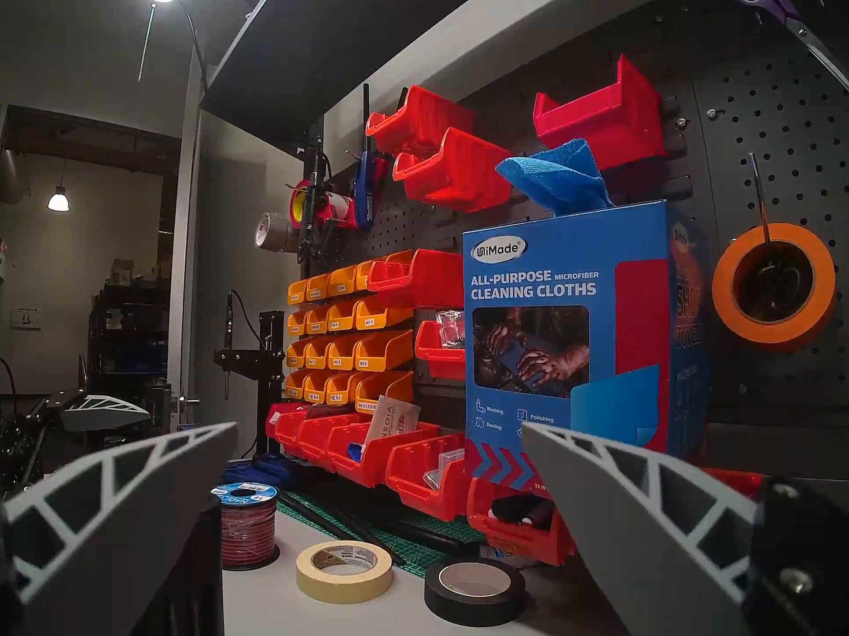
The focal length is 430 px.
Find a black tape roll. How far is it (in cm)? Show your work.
Location: (479, 591)
Edge pixels: (424, 592), (525, 592)
Apparent size = 525 - 424 = 101 px
True size ≈ 10.6 cm
Depth = focal length × true size / apparent size = 430 × 10.6 / 101 = 45.1 cm
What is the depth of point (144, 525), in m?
0.07
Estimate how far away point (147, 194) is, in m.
4.30
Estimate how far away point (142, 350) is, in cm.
360.3
